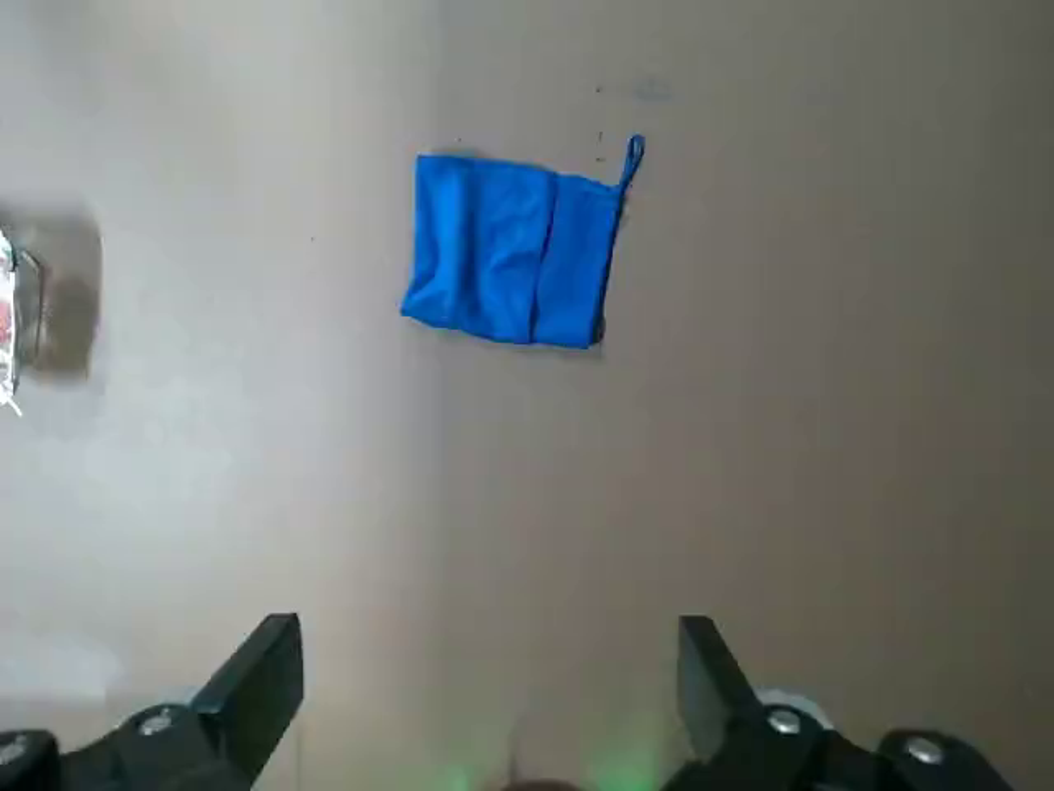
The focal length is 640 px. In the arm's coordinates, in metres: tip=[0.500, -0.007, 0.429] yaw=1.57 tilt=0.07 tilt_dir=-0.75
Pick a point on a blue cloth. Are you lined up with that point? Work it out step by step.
Blue cloth: pixel (514, 239)
Going straight down, the gripper lands at: (544, 379)
Offset right in the picture ≈ -0.024 m
Offset up in the picture ≈ 0.123 m
Picture right, in the arm's axes = (cos(yaw), sin(yaw)) = (cos(1.57), sin(1.57)) = (0.001, 1.000)
Picture up, in the arm's axes = (-sin(yaw), cos(yaw)) = (-1.000, 0.001)
Move = offset right × picture right + offset up × picture up = -0.024 × (0.001, 1.000) + 0.123 × (-1.000, 0.001) = (-0.123, -0.024) m
Target = tip + move = (0.500, -0.007) + (-0.123, -0.024) = (0.377, -0.031) m
Distance to move = √((-0.123)² + (-0.024)²) = 0.125 m
Lined up (within 0.02 m)? 0.125 ≥ 0.02, so no
